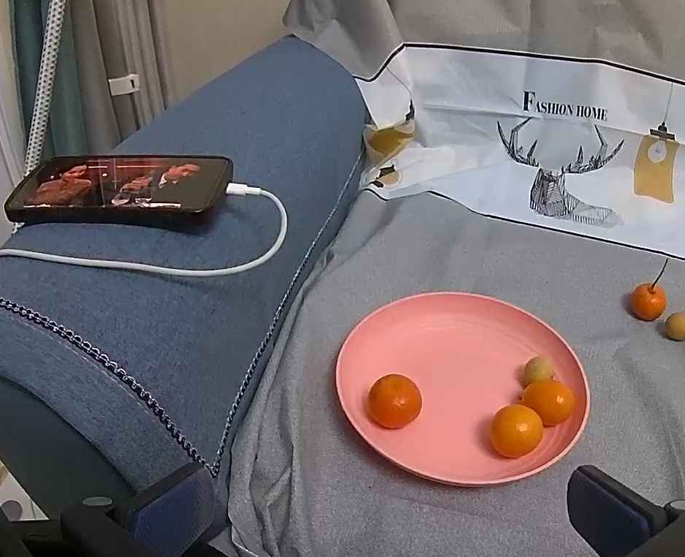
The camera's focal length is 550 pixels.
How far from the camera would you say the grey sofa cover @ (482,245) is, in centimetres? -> 59.5 centimetres
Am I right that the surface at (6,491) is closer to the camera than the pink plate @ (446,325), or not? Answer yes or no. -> No
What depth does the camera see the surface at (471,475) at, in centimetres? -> 36.0 centimetres
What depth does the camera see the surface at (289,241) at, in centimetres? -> 47.2 centimetres
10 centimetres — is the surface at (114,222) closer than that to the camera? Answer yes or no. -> No
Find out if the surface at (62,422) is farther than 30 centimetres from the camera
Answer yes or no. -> No
